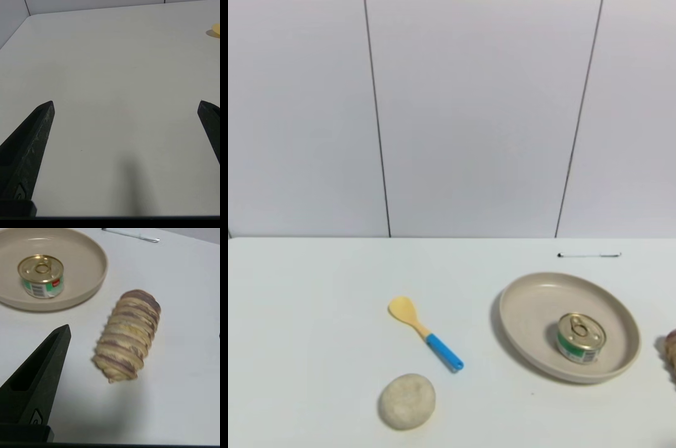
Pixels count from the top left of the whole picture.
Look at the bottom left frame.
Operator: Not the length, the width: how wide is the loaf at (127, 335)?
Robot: Maybe 0.067 m.
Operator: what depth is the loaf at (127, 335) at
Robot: Maybe 0.248 m.
